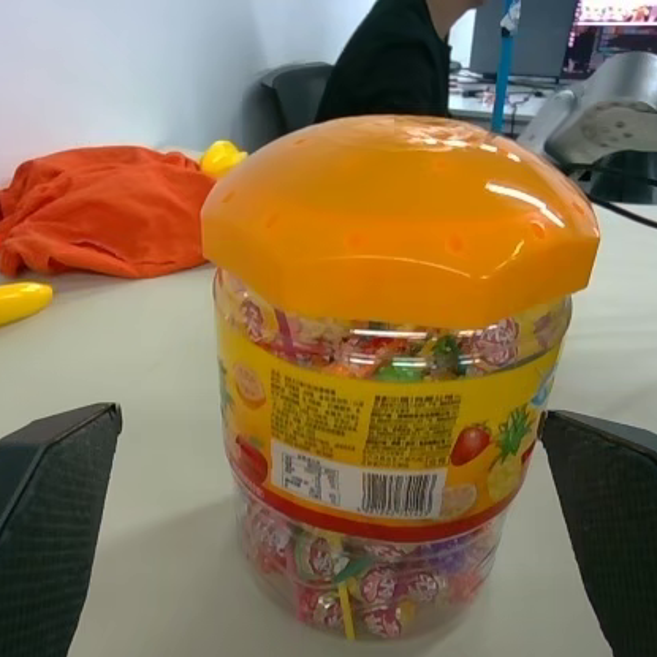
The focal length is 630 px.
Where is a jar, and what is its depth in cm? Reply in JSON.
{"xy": [404, 260], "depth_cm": 16.0}
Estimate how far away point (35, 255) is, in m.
0.579
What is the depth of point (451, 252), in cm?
16.0
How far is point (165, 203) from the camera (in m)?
0.669
